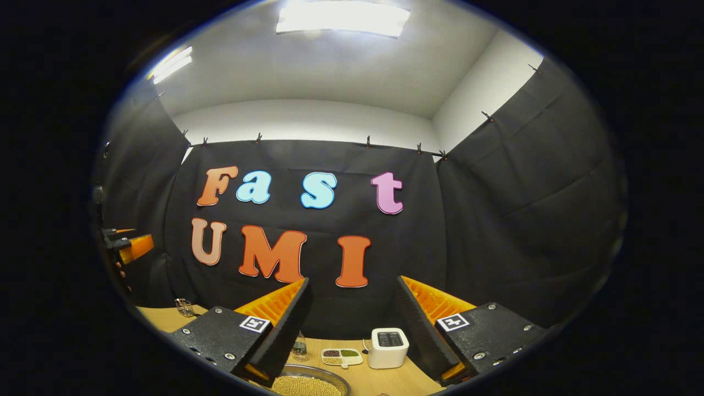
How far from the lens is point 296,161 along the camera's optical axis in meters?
1.030

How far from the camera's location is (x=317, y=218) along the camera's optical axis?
90.7 cm

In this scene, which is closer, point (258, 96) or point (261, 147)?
point (261, 147)

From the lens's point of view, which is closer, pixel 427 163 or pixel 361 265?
pixel 361 265

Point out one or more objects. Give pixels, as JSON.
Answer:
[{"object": "small bottle", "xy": [299, 347]}, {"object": "white toaster", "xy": [388, 347]}, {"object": "pot", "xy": [308, 382]}, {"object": "divided tray", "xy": [342, 356]}]

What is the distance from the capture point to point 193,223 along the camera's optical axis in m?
0.767

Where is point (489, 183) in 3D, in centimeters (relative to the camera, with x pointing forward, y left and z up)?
(76.7, -77.9, 19.3)

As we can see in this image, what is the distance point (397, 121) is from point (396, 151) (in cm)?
181.8

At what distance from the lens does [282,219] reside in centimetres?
88.1

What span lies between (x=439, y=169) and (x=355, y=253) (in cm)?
91.0

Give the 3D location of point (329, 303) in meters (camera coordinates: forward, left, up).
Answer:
(0.755, 0.085, -0.473)

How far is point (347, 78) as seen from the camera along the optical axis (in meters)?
1.876

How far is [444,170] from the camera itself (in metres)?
1.115

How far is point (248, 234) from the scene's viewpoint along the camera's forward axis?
83.0 cm

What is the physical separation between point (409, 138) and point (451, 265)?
216.3 centimetres

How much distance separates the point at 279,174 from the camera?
3.213ft

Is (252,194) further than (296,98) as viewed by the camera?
No

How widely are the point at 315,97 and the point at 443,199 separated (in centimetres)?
252.1
